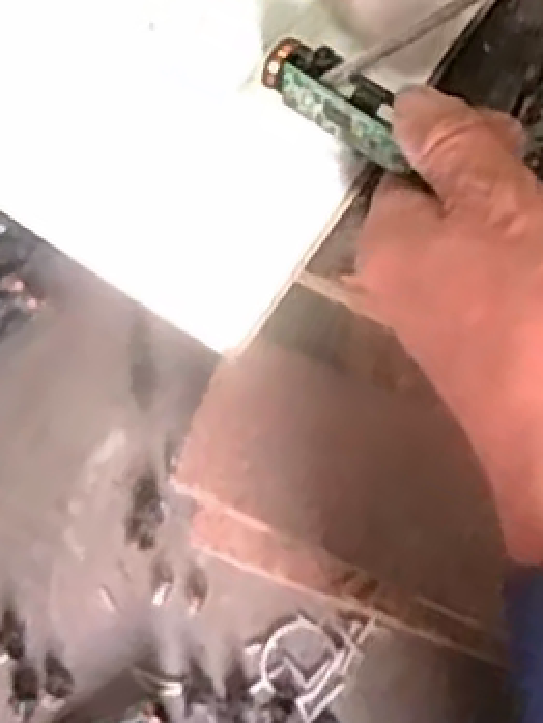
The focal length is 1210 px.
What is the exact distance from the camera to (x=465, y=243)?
0.960 ft

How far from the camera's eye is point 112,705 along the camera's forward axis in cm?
76.0

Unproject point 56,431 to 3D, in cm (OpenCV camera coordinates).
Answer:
(-14.2, 4.5, 82.7)

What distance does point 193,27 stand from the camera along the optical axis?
1.278 ft

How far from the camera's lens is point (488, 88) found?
37.3 cm

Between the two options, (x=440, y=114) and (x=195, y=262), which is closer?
(x=440, y=114)

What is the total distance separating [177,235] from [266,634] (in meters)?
0.444

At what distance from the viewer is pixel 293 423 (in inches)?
28.89

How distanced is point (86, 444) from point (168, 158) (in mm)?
468

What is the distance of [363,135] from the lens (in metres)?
0.345

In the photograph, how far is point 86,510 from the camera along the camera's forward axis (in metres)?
0.808

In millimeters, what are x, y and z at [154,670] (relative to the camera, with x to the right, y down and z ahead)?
(-70, 182, 765)

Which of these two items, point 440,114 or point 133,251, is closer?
point 440,114

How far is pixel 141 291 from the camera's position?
36.5 centimetres

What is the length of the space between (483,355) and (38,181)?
0.541 feet

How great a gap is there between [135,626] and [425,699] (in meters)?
0.181

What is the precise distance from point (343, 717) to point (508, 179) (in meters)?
0.506

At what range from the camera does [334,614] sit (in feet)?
2.483

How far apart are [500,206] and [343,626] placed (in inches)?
19.73

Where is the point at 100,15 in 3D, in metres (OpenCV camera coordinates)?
(-0.058, -0.116, 0.397)
